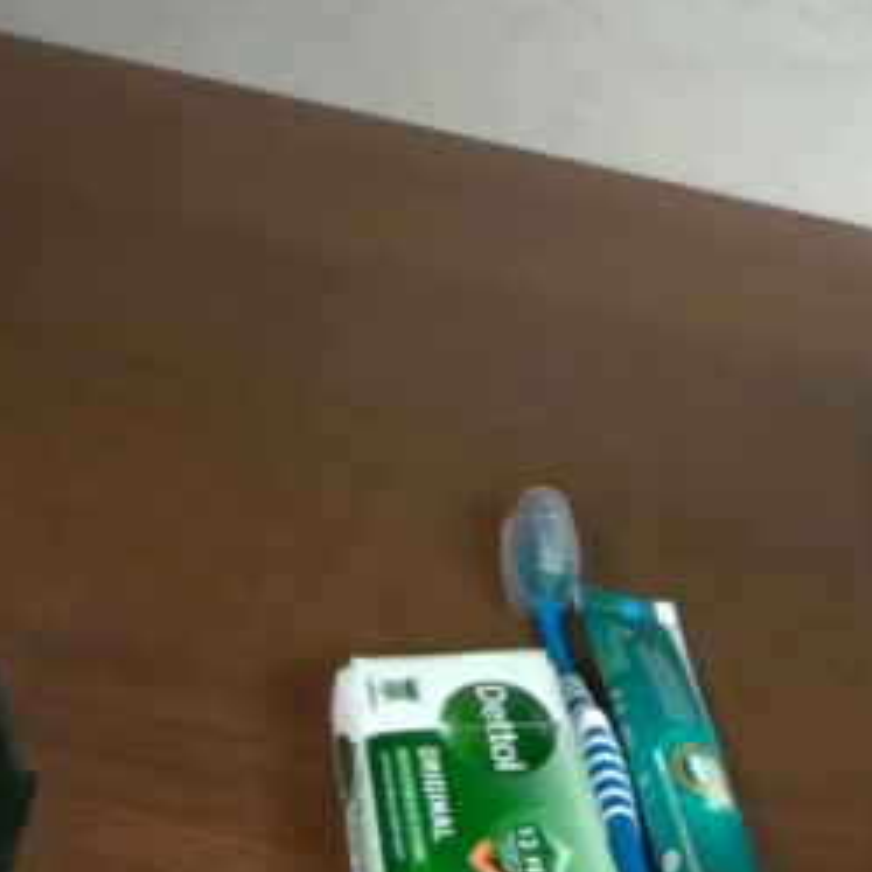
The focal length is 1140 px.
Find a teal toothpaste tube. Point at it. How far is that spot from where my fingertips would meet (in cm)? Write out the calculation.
Where the fingertips would meet: at (564, 713), depth ≈ 9.5 cm
Teal toothpaste tube: at (695, 828), depth ≈ 26.3 cm
Ahead = object depth − fingertip depth = 26.3 − 9.5 = 16.8 cm
Right of the fingertips ≈ 2.9 cm
Down from the fingertips ≈ 8.6 cm
Total distance = √(ahead² + right² + down²) = √(16.8² + 2.9² + 8.6²) = 19.1 cm
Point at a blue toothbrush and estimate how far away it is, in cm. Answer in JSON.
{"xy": [541, 551], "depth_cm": 33.0}
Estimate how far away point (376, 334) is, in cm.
44.6
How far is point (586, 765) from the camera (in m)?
0.270
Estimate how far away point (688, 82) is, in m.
0.601
